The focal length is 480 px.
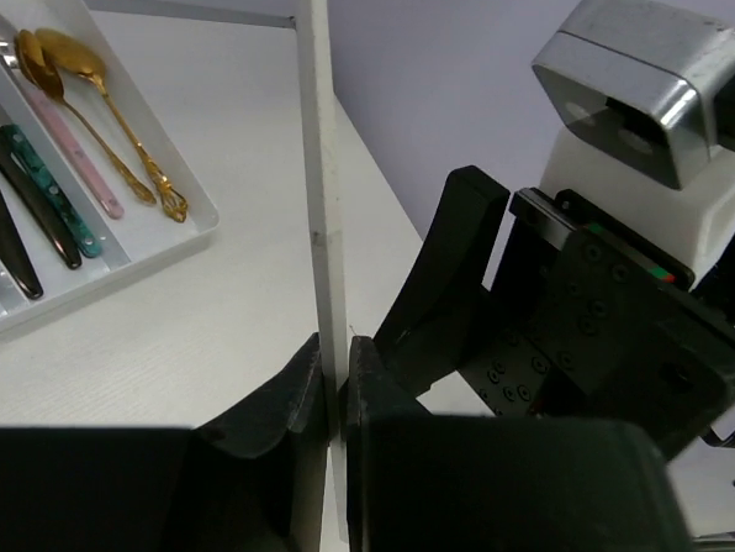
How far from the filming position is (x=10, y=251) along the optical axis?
0.323 m

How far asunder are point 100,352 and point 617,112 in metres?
0.359

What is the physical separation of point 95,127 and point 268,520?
1.479ft

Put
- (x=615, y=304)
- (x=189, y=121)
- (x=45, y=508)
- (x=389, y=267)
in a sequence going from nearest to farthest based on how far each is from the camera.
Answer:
1. (x=45, y=508)
2. (x=615, y=304)
3. (x=189, y=121)
4. (x=389, y=267)

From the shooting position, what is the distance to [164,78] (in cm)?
50.9

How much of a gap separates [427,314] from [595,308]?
55 mm

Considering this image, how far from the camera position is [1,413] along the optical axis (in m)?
0.291

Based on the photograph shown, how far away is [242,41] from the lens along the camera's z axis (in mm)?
639

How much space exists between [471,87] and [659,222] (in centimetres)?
63.0

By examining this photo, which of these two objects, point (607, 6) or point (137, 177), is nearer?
point (607, 6)

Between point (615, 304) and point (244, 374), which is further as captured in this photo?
point (244, 374)

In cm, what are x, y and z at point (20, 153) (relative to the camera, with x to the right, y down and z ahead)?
(-26.1, -9.2, 35.5)

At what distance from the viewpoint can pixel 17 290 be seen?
31.5cm

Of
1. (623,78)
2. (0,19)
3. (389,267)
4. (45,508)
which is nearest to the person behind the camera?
(45,508)

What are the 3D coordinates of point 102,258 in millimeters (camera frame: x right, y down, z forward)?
(-209, -14, 373)

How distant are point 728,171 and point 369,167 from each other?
2.126 ft

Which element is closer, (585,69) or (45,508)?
(45,508)

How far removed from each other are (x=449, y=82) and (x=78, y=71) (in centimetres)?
50.0

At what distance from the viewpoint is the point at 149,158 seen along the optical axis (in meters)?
0.437

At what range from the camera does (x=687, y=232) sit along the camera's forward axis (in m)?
0.140

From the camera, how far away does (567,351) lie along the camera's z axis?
6.51 inches

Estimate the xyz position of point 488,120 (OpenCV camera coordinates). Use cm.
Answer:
(17.9, -22.9, 72.1)

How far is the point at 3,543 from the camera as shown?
0.091 ft
